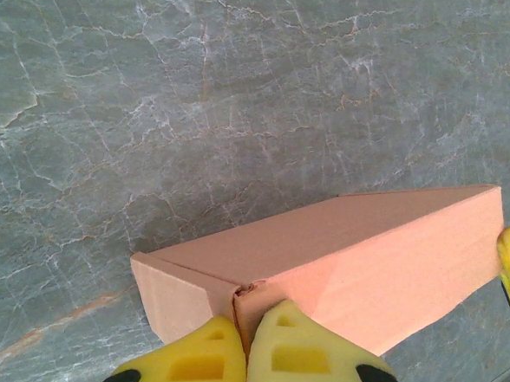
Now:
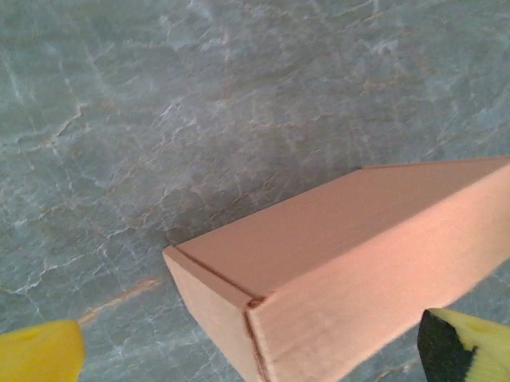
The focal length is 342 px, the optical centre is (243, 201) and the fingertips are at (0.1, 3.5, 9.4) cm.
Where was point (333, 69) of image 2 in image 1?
[312, 82]
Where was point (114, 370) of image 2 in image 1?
out of view
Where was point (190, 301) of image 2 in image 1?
[156, 311]
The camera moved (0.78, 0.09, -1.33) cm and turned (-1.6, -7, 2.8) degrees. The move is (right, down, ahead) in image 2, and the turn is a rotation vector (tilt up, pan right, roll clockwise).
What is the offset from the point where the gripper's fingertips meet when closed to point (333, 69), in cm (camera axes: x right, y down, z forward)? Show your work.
Same point in image 1: (312, 82)
Lens distortion: small
Corrected for the turn = (312, 82) rotated by (1.6, 7, -2.8) degrees = (351, 63)
Disparity in x = 351 - 333 = 18 px
Pixels from centre = 351 - 243 = 108 px
Depth = (focal length * move right - pixels from centre * move ahead) / disparity = (342 * 0.78 - 108 * (-1.33)) / 18 = (266.76 - (-143.64)) / 18 = 410.4 / 18 = 22.8 cm
Right of the camera = (x - centre x) * depth / focal length = (333 - 243) * 22.8 / 342 = 6.0 cm
Down from the camera = (y - centre y) * depth / focal length = (69 - 201) * 22.8 / 342 = -8.8 cm
Offset = (right, down, depth) - fingertips = (6.0, -8.8, 22.8) - (0.1, 3.5, 9.4) = (5.9, -12.3, 13.4) cm
If I closed now, would that point be between the fingertips? no
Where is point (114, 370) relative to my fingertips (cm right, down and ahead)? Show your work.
Same point in image 1: out of view, so can't triangulate
Depth ~ 18.1 cm
Right of the camera = (x - centre x) * depth / focal length = (114 - 243) * 18.1 / 342 = -6.8 cm
Down from the camera = (y - centre y) * depth / focal length = (370 - 201) * 18.1 / 342 = 8.9 cm
Offset = (right, down, depth) - fingertips = (-6.8, 8.9, 18.1) - (0.1, 3.5, 9.4) = (-6.9, 5.4, 8.7) cm
If I closed now, would that point be between the fingertips? no
